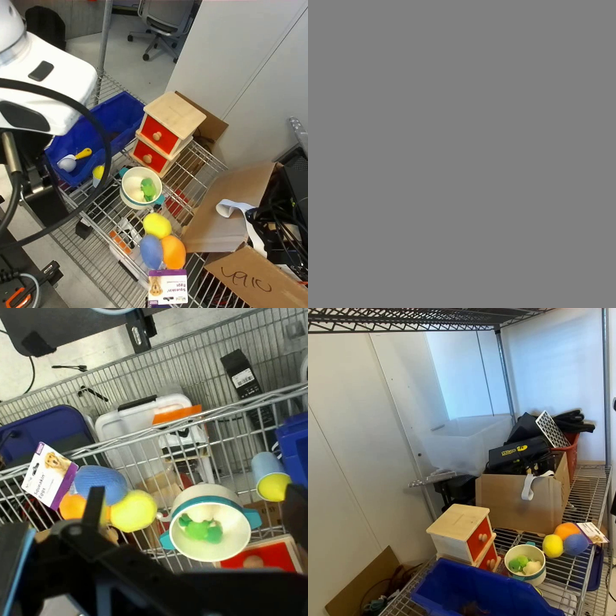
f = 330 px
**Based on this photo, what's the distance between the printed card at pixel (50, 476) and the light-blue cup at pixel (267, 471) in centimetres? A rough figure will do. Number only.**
33

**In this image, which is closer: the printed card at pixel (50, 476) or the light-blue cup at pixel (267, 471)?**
light-blue cup

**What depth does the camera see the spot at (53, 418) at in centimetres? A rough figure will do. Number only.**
92

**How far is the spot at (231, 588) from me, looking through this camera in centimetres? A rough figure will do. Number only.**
9

